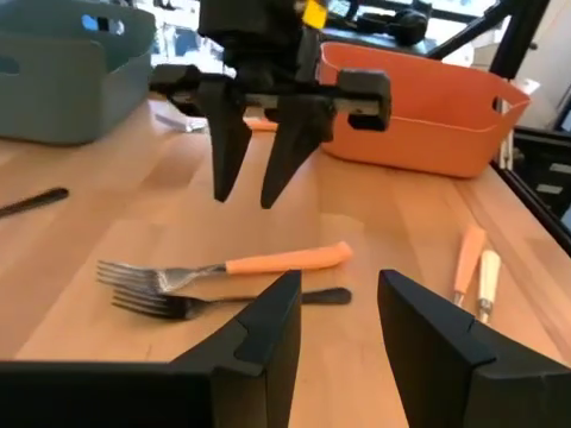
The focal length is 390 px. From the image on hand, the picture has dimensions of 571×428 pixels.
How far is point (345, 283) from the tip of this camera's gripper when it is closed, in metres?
0.219

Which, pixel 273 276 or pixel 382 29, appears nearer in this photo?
pixel 273 276

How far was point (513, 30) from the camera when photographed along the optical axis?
1.879 feet

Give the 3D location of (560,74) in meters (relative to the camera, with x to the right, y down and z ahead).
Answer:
(2.142, -1.088, 2.884)

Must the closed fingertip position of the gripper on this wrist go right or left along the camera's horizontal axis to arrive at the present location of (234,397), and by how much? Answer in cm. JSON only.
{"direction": "left", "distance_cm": 2.1}

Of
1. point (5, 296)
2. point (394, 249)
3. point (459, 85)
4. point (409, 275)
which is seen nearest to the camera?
point (5, 296)

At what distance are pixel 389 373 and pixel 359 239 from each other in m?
0.148

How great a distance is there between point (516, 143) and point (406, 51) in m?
0.422

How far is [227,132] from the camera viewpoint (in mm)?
283

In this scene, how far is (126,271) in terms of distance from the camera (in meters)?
0.302

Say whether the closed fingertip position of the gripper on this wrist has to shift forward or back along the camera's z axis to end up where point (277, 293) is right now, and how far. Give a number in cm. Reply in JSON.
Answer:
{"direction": "back", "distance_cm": 2.1}

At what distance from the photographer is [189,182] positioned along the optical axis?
42.3 cm

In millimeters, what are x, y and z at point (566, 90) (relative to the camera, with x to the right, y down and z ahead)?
(2237, -979, 2944)

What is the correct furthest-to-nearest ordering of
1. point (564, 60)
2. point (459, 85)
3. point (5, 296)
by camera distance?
point (564, 60) → point (459, 85) → point (5, 296)

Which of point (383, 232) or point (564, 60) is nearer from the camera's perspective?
point (383, 232)

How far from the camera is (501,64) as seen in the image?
23.67 inches

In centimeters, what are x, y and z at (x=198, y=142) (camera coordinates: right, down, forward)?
(-11.4, -9.4, 51.0)

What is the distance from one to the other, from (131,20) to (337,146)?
373 millimetres

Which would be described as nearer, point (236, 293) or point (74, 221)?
point (236, 293)

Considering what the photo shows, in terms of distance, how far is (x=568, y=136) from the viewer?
0.691 m

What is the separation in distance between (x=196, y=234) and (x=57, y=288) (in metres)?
0.115

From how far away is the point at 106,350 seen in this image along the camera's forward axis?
0.243 metres

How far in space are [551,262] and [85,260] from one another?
445 mm

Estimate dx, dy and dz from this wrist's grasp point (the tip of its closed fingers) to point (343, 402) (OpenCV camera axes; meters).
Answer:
(0.020, 0.095, 0.124)

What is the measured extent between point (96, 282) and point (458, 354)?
28.4 centimetres

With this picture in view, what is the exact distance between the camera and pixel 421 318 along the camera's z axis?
75 millimetres

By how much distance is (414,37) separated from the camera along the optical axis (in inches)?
39.59
